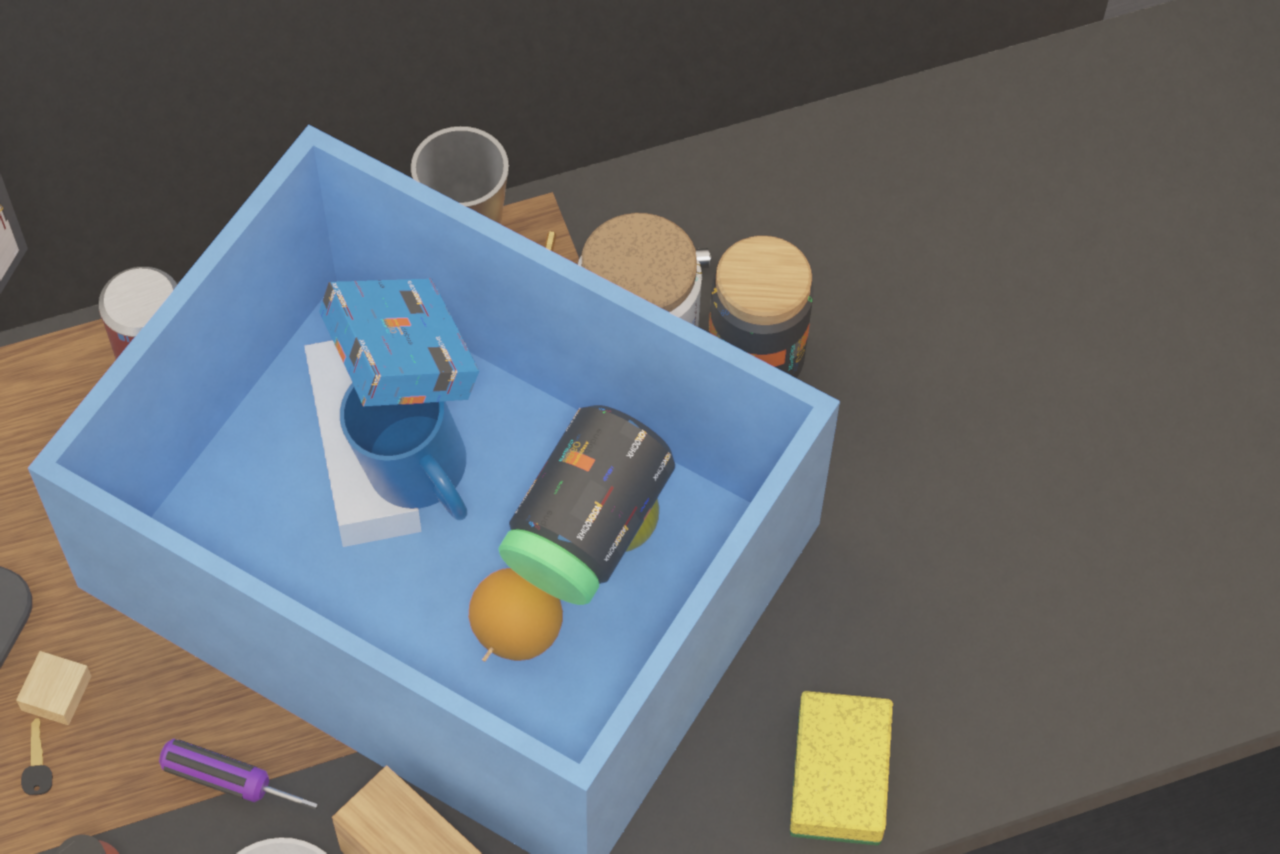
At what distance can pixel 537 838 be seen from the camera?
1.581 metres

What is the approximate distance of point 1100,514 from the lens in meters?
1.737

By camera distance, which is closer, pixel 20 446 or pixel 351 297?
pixel 351 297

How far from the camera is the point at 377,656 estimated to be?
1.494m

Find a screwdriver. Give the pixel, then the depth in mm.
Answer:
(220,772), 1614 mm

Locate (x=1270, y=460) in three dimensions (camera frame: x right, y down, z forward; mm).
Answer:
(436, 23, 1759)

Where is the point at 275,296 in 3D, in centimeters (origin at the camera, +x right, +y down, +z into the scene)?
(-24.8, -8.9, 173.2)

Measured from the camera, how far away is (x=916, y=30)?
2.382m

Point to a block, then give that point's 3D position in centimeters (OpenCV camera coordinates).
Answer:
[54, 688], at (-37.9, 16.9, 164.6)

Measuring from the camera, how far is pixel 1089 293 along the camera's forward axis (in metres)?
1.823

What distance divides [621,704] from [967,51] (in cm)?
114.2

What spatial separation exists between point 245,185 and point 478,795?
0.825 meters

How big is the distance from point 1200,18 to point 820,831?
730 mm

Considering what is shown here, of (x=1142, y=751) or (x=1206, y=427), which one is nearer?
(x=1142, y=751)

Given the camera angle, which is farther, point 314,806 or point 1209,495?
point 1209,495

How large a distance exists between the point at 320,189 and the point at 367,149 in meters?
0.540

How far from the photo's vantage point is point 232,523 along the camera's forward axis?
1.721 m

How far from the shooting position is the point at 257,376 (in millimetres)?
1770

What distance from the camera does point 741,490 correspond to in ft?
5.664
